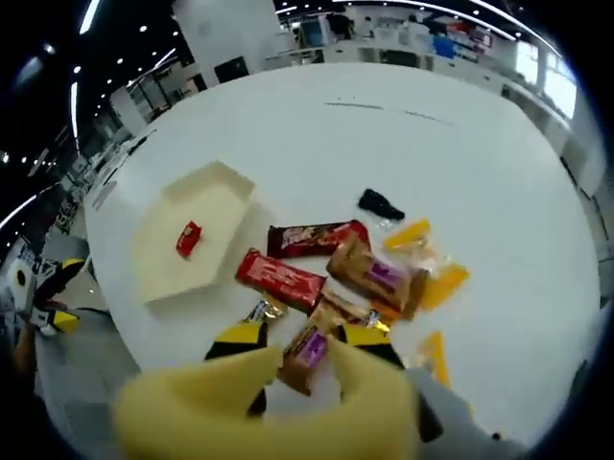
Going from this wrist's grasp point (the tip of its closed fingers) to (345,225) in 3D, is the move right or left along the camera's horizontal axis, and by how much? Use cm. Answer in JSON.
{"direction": "right", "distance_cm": 2.9}

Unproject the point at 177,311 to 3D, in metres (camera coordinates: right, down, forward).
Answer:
(-0.141, 0.086, 0.185)

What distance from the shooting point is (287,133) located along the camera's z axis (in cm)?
32.8

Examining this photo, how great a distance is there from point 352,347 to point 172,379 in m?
0.077

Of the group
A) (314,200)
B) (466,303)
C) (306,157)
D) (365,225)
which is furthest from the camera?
(306,157)

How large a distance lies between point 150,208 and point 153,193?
0.138m

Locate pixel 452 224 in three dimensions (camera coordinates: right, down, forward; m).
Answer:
(0.158, -0.012, 0.170)

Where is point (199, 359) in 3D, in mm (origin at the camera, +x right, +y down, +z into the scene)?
(-102, 123, 152)

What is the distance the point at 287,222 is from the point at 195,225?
0.113 meters

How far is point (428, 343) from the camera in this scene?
118 mm

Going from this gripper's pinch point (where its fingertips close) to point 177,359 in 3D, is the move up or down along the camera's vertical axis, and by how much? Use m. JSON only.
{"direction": "down", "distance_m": 0.078}

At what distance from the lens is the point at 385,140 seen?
264 mm

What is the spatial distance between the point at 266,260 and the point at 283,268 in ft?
0.065

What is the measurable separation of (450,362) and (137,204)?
22.97 inches

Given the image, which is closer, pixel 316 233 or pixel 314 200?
pixel 316 233

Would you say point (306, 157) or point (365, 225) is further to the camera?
point (306, 157)

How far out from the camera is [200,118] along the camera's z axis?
1.855ft

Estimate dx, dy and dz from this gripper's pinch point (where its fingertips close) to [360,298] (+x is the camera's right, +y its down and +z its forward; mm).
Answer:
(37, -3, 30)

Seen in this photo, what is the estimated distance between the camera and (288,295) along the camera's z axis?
0.527 ft

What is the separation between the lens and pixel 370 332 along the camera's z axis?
9.5 centimetres

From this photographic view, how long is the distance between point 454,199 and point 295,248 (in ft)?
0.628

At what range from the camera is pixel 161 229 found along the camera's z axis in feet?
0.859

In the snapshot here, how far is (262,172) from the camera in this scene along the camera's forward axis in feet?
0.909

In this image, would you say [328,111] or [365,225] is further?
[328,111]

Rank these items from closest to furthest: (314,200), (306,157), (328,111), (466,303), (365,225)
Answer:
(466,303), (365,225), (314,200), (306,157), (328,111)

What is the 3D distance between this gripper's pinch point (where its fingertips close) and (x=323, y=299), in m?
0.025

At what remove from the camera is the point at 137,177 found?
1.467ft
